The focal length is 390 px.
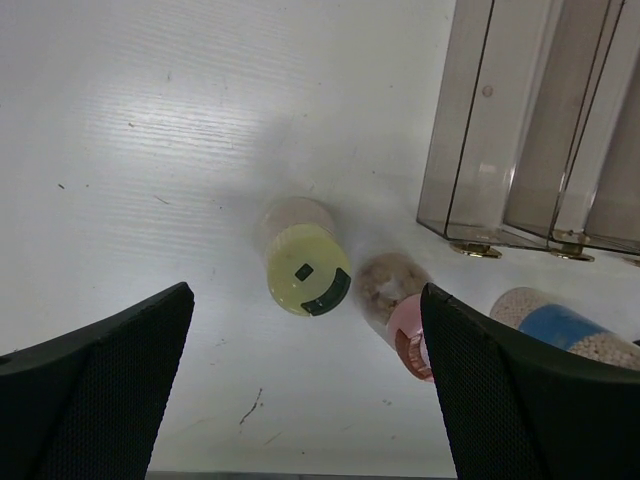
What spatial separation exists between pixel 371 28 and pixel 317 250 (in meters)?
0.184

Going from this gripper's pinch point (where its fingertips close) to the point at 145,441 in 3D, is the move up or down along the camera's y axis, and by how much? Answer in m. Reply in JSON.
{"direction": "down", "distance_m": 0.039}

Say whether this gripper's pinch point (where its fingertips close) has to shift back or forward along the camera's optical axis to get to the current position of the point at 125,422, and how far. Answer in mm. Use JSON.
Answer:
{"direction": "back", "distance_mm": 51}

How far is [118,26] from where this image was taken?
0.268 metres

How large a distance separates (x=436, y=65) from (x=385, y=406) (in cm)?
29.8

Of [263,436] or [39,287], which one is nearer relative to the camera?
[39,287]

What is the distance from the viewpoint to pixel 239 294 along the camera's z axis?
32.3cm

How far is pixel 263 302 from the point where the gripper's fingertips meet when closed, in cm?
18.5

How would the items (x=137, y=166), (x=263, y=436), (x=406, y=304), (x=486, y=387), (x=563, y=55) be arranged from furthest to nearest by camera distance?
(x=263, y=436)
(x=563, y=55)
(x=137, y=166)
(x=406, y=304)
(x=486, y=387)

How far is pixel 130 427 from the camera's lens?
101mm

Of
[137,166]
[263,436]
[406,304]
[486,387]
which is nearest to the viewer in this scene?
[486,387]

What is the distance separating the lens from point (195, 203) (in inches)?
11.87

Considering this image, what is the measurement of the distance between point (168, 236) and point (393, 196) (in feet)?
0.595

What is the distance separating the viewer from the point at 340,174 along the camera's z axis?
31.1 cm

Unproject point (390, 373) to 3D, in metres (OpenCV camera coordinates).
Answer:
(0.064, 0.119, 0.359)

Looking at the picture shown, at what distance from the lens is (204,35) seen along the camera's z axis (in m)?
0.276

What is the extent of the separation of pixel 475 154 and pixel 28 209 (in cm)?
34.8

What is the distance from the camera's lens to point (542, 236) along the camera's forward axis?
13.16 inches

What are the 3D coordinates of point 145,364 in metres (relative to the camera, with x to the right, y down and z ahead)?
(-0.049, 0.034, 0.109)

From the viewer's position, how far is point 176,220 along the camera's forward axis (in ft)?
0.993

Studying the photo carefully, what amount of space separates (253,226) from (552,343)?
24.0 cm

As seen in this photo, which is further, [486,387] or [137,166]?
[137,166]

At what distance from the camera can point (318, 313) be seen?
222mm

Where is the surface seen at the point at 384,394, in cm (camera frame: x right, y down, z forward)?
(6.0, 14.0, 36.3)

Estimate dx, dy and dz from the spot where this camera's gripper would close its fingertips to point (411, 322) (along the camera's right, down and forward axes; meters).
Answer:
(0.063, 0.033, 0.095)

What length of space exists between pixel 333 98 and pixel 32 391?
27.3 cm

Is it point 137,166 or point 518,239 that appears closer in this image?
point 137,166
